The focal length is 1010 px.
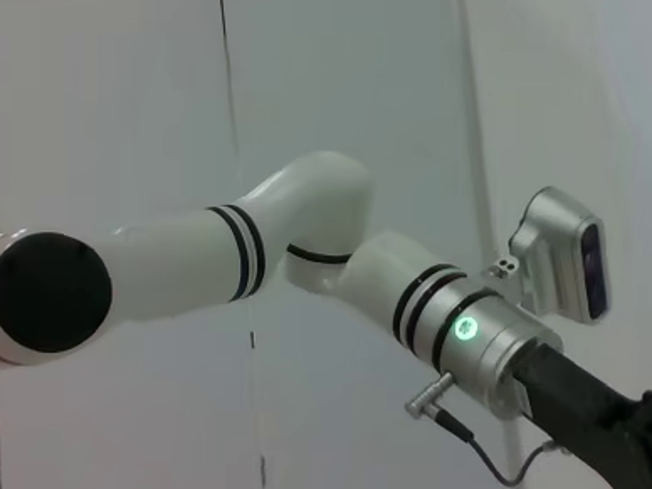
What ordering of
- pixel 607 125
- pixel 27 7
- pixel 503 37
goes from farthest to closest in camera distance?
pixel 27 7 → pixel 503 37 → pixel 607 125

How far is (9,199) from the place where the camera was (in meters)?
1.569

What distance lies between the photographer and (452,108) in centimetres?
156.7

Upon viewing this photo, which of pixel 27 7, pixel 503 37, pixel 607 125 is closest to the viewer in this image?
pixel 607 125

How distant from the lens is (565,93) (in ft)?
3.943

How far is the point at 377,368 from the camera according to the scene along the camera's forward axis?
59.75 inches

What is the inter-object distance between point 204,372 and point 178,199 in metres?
0.264

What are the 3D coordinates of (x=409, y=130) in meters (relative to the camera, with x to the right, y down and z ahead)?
(0.128, -0.177, 1.565)

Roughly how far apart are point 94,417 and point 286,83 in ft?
1.889

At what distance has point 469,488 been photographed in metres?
1.489

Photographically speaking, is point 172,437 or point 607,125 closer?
point 607,125

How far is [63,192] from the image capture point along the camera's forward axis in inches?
61.77

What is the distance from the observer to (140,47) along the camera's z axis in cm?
160.3

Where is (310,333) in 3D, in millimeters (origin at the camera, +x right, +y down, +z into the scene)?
(-24, 133, 1529)

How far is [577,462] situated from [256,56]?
0.780 metres

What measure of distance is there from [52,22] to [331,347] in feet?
2.173

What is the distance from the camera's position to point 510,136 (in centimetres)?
140.2

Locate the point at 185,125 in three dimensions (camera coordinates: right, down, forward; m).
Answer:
(-0.214, -0.183, 1.580)

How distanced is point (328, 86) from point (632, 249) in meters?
0.659

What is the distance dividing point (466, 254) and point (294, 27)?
1.466 ft

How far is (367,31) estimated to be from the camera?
1595mm

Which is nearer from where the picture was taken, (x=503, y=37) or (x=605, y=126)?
(x=605, y=126)

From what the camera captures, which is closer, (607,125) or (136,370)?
(607,125)
